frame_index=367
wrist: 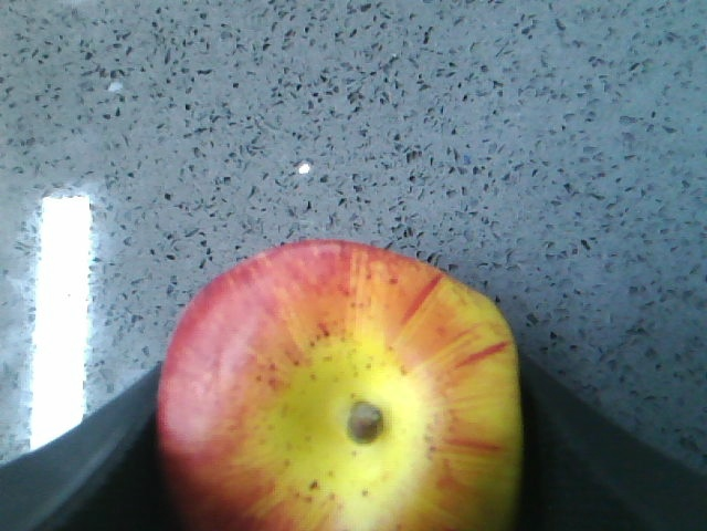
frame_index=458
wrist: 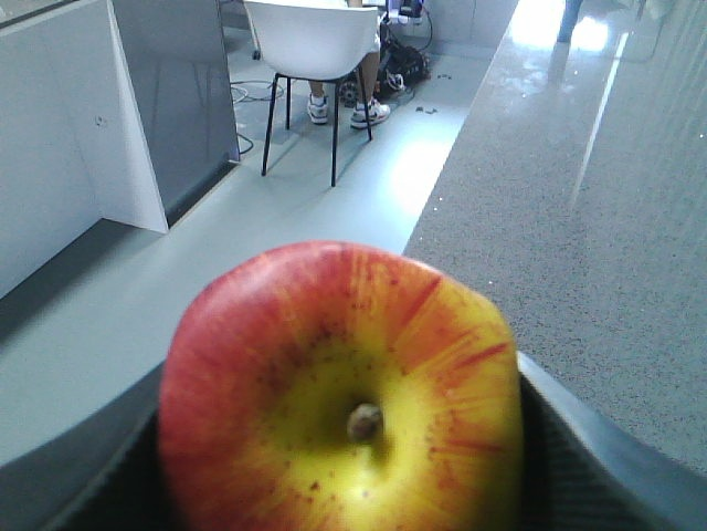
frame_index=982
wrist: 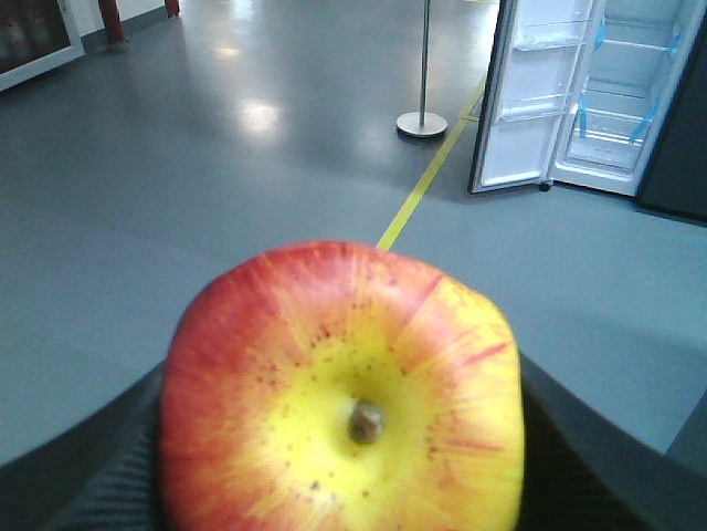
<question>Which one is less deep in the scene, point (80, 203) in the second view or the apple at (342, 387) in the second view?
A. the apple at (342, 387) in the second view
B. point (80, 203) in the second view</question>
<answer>A. the apple at (342, 387) in the second view</answer>
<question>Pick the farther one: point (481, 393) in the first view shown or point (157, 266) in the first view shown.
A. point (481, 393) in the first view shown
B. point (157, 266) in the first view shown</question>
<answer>B. point (157, 266) in the first view shown</answer>
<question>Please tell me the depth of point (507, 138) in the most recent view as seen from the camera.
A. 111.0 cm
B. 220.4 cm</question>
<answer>B. 220.4 cm</answer>
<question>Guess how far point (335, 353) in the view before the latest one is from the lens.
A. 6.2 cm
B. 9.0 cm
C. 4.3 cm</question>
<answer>B. 9.0 cm</answer>
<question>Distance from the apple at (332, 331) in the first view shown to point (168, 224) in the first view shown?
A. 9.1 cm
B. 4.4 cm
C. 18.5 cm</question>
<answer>A. 9.1 cm</answer>
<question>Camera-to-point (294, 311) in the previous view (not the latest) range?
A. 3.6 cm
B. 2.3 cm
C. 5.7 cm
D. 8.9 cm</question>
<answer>D. 8.9 cm</answer>
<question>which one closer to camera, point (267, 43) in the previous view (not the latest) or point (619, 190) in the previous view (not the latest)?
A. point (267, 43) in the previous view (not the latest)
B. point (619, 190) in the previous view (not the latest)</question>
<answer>B. point (619, 190) in the previous view (not the latest)</answer>
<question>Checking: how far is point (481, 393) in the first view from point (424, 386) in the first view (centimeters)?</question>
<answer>0.9 cm</answer>
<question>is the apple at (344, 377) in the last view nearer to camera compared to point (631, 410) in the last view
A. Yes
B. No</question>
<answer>A. Yes</answer>
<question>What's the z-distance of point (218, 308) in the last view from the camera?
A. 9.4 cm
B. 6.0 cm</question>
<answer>A. 9.4 cm</answer>
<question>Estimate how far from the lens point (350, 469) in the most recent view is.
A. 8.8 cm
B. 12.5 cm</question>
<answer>A. 8.8 cm</answer>
